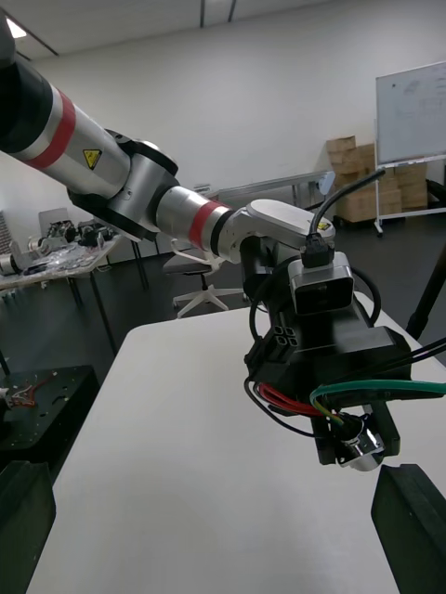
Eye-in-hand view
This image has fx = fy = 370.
Q1. Depth reading at the socket located at (358, 447)? Answer in m. Leave out the unit.
A1. 0.24

Q2. Depth reading at the point at (197, 575)? Answer in m. Leave out the unit.
A2. 0.42

Q3. Depth reading at the point at (425, 161)? Answer in m. Leave out the unit.
A3. 3.84

Q4. Depth reading at the point at (62, 458)? Answer in m. Leave out the unit.
A4. 1.71

Q5. Depth reading at the point at (280, 4)? Answer in m. Leave out the unit.
A5. 3.87

Q6. Depth reading at the point at (166, 71)? Answer in m. Leave out the unit.
A6. 4.21

Q7. depth from camera for the point at (288, 123)
Answer in m. Leave out the unit.
A7. 4.39

Q8. How far away from the viewer does the point at (118, 278) sit? Answer in m. Leave out the unit.
A8. 4.42

